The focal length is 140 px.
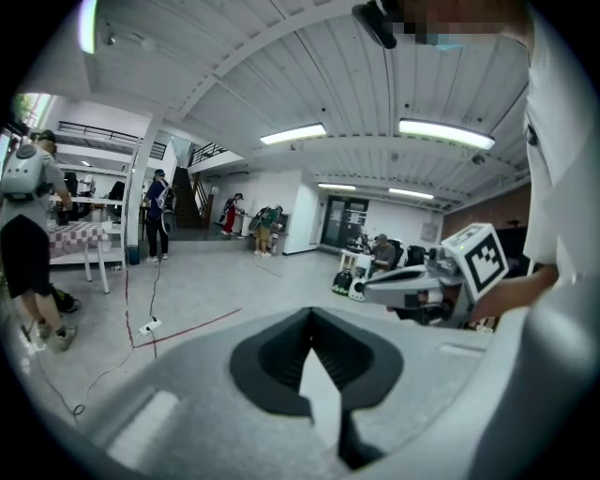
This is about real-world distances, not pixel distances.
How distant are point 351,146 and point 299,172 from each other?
2.042 m

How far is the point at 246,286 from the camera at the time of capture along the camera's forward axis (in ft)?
6.700

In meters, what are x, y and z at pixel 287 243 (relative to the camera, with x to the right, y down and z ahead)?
(-0.538, 0.144, 4.160)

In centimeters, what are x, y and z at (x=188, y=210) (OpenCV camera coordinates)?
(-428.1, -103.0, 428.8)

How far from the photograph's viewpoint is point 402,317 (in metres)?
0.184

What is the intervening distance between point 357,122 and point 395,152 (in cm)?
106.8

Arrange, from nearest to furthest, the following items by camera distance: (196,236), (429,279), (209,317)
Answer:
(429,279) < (209,317) < (196,236)

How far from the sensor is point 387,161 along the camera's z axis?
8.800 feet

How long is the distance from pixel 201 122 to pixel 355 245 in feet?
13.423

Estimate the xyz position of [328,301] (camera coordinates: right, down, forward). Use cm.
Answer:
(36.7, 100.6, 212.9)

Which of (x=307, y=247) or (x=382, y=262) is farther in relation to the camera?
(x=307, y=247)

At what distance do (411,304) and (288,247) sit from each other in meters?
4.133

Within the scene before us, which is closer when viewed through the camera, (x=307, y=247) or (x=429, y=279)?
(x=429, y=279)

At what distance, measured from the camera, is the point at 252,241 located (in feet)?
13.781

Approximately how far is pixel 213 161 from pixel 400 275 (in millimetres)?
5992

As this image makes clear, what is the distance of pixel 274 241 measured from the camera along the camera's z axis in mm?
4006

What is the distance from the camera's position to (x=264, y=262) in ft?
10.713

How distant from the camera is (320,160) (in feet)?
11.173

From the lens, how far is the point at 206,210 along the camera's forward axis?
4367mm

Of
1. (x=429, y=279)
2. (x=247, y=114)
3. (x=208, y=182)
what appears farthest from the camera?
(x=208, y=182)

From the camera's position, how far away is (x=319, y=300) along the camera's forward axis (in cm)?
212.4

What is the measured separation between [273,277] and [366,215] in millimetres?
4301

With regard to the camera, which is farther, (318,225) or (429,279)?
(318,225)
